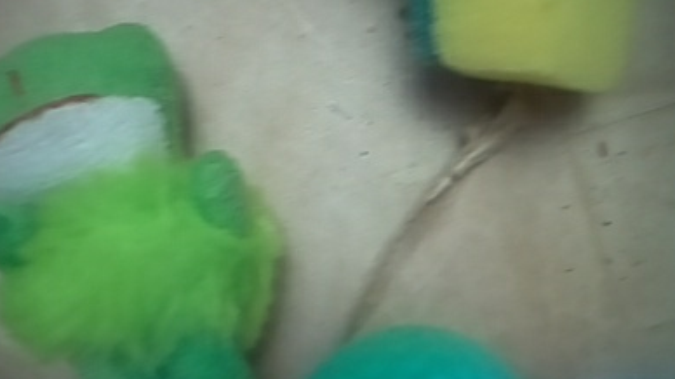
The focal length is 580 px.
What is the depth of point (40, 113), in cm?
8.9
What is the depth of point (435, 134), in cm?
12.3
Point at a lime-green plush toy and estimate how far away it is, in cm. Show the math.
Pixel: (133, 251)
Edge pixels: (12, 334), (244, 184)
Size in pixels = sqrt((244 - 12)^2 + (334 - 184)^2) = 276 px
Actual size ≈ 4.5 cm
Depth = focal length * actual size / size in pixels = 580 * 4.5 / 276 = 9.5 cm
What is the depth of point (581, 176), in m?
0.118
